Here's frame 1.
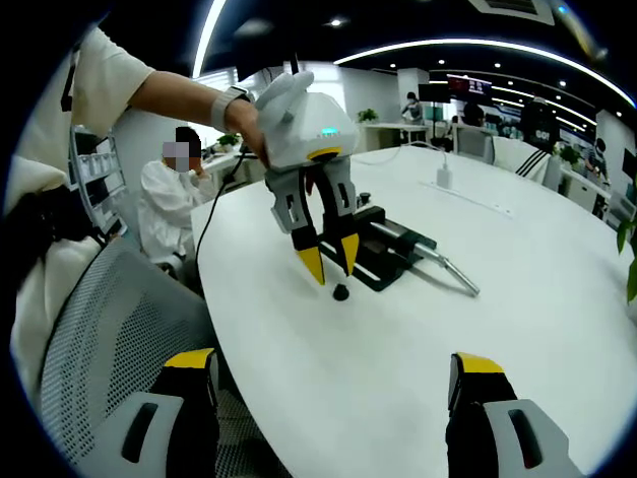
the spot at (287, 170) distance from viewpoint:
19 centimeters.
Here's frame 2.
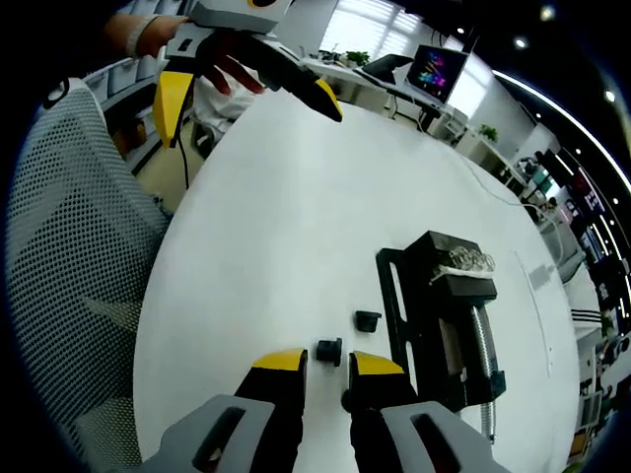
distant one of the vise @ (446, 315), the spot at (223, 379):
The vise @ (446, 315).
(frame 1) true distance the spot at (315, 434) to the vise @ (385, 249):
22 centimeters.
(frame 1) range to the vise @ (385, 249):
27 centimeters.
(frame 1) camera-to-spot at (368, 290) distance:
24 centimeters.
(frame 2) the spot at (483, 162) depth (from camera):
279 centimeters.
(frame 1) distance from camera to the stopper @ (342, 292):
24 centimeters.
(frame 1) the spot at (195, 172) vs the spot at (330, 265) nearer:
The spot at (330, 265).
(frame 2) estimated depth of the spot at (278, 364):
9 centimeters.
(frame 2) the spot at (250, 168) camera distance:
20 centimeters.
